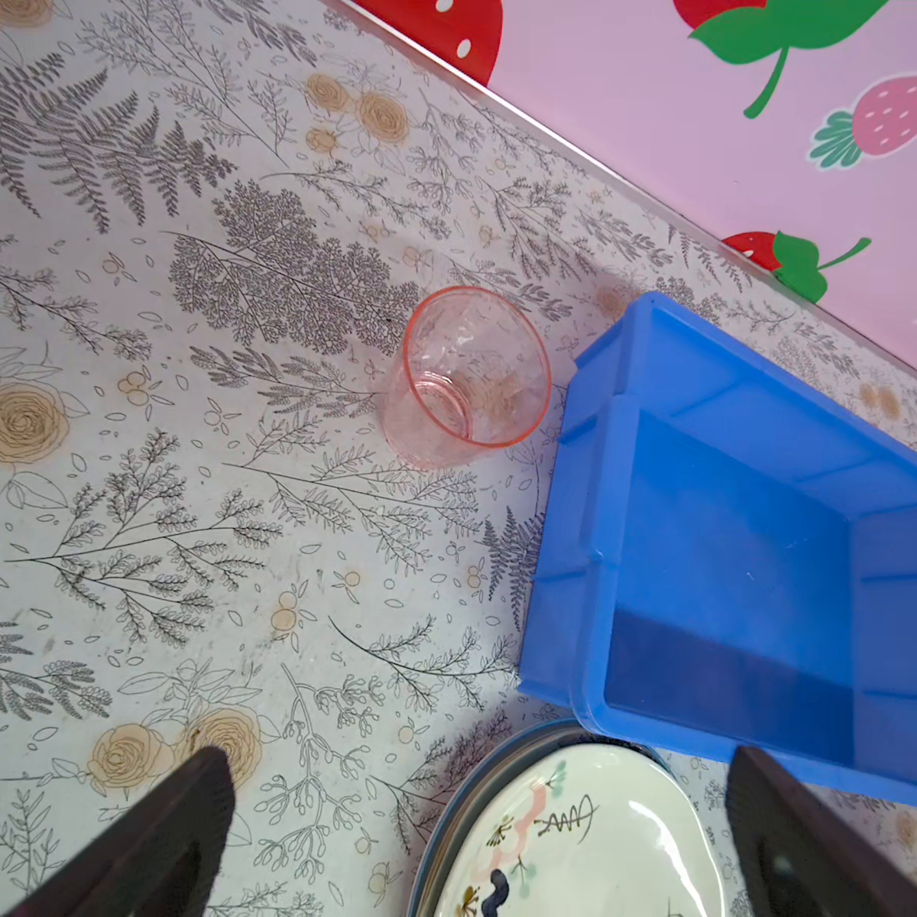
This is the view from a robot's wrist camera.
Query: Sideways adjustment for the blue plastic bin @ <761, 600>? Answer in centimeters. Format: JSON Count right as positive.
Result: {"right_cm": 23.9}
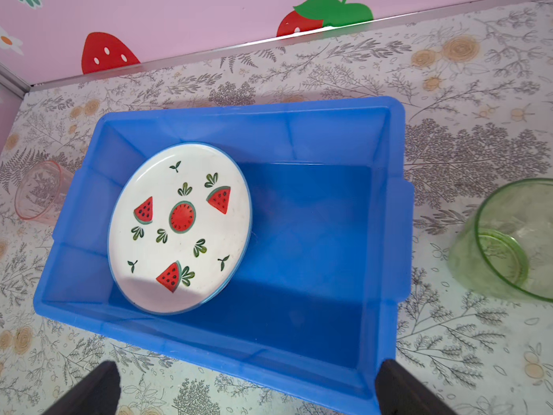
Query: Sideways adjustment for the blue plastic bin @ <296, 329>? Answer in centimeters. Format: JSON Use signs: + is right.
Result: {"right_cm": 5.6}
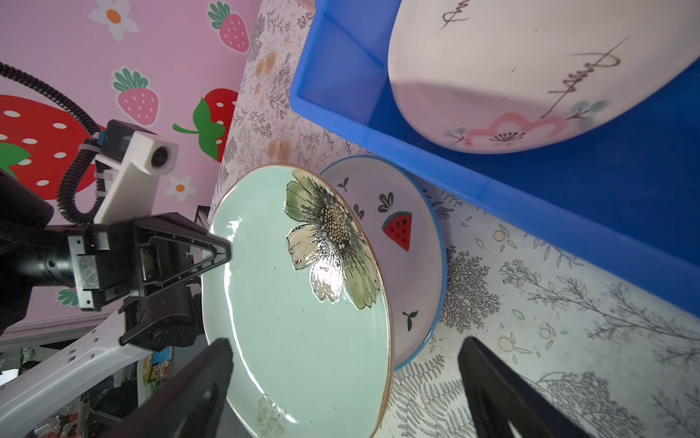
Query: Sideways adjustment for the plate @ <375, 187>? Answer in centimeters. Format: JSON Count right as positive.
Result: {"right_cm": 3.4}
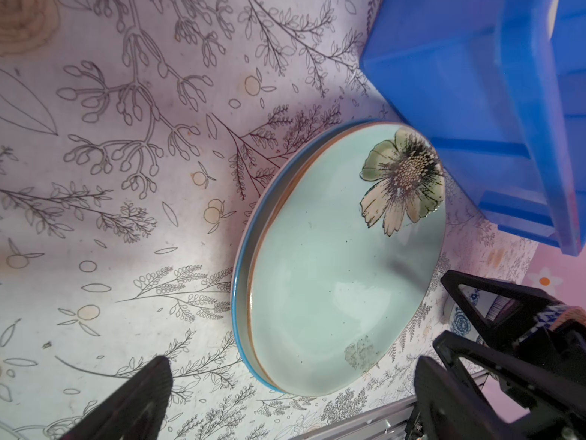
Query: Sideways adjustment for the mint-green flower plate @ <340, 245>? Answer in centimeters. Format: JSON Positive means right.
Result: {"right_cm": 3.6}
